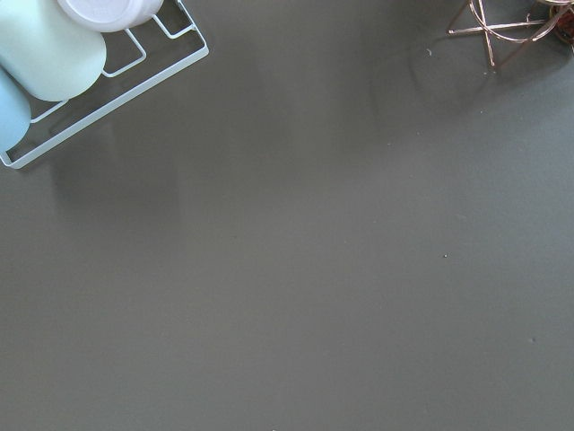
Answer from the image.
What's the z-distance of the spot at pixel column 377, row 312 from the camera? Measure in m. 0.399
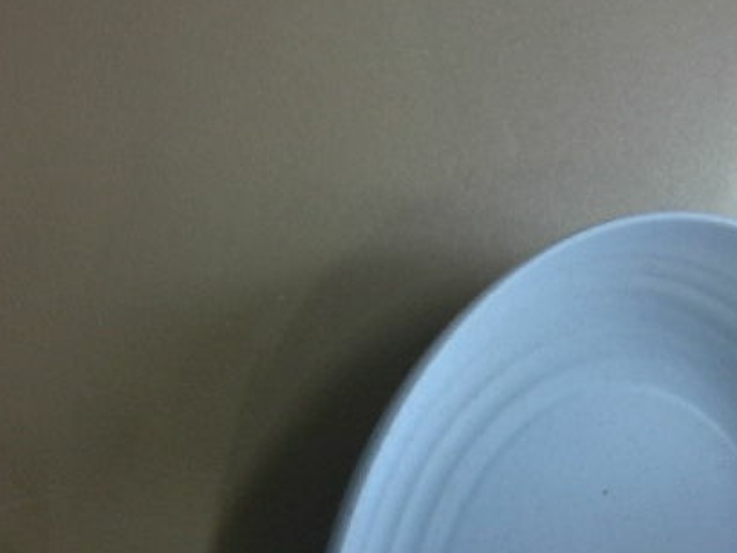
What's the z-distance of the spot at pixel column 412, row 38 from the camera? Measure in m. 0.236
